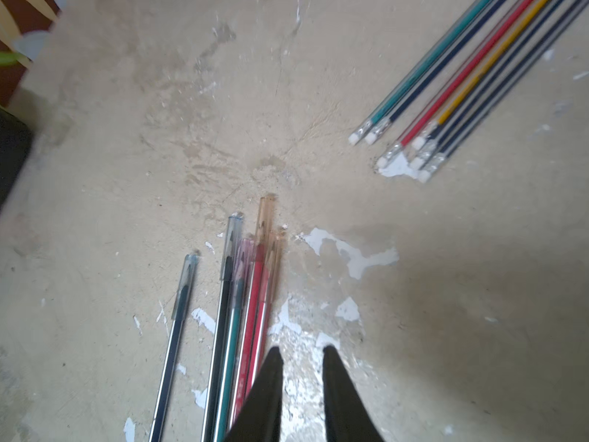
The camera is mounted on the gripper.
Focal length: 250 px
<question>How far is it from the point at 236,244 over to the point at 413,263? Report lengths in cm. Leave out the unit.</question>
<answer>12.6</answer>
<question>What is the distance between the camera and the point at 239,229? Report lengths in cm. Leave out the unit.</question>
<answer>19.6</answer>
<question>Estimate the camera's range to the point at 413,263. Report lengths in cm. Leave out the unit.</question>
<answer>15.3</answer>
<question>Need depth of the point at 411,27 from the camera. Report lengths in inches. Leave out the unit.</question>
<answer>7.4</answer>
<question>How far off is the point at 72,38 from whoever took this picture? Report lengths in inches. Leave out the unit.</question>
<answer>14.5</answer>
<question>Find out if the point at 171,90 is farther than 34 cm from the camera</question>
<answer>no</answer>
